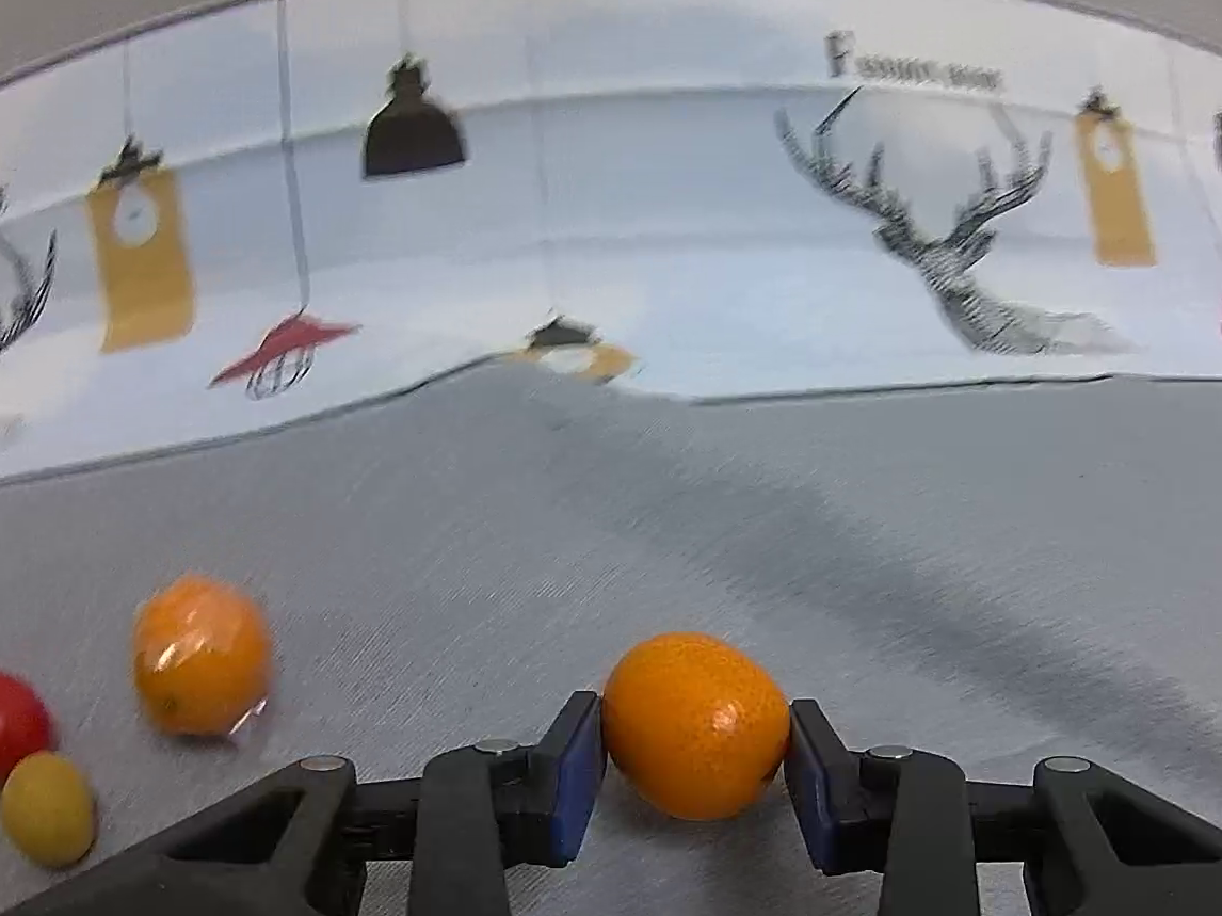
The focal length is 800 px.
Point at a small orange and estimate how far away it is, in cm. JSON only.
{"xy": [696, 725], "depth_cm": 12.2}
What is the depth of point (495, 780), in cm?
9.4
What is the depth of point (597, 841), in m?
0.149
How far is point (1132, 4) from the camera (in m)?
0.433
